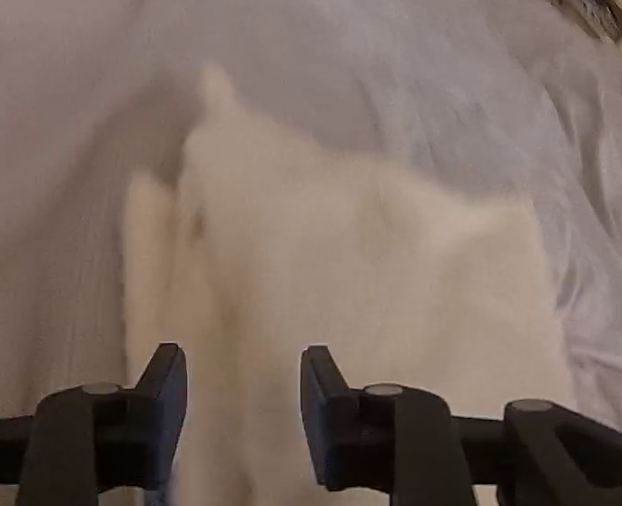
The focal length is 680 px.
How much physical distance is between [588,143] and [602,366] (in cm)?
42.5

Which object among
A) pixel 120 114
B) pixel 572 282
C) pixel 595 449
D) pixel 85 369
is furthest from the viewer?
pixel 572 282

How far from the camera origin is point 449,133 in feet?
2.080

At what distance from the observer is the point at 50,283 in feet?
0.734

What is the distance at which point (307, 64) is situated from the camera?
50.7cm

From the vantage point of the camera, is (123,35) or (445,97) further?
(445,97)

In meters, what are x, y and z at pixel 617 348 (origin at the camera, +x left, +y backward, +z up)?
(-0.305, -0.621, -0.098)

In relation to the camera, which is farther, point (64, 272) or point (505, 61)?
point (505, 61)

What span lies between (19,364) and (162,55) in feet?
0.734

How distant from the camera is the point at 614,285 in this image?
2.272 ft

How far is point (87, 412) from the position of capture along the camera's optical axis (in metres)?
0.094

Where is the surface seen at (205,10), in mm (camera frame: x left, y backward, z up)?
(71, -441, 167)

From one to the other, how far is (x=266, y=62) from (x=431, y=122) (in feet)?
0.719

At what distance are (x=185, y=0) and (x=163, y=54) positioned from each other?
0.266ft

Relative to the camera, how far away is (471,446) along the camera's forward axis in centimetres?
9.8

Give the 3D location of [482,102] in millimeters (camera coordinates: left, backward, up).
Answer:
(-202, -757, 172)

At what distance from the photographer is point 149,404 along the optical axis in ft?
0.345

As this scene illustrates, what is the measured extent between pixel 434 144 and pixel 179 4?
0.272 metres

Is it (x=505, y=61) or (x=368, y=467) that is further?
(x=505, y=61)

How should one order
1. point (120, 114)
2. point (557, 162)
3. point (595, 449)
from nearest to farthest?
1. point (595, 449)
2. point (120, 114)
3. point (557, 162)

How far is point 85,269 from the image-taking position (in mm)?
239

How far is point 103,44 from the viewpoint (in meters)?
0.333

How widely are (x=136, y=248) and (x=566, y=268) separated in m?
0.507
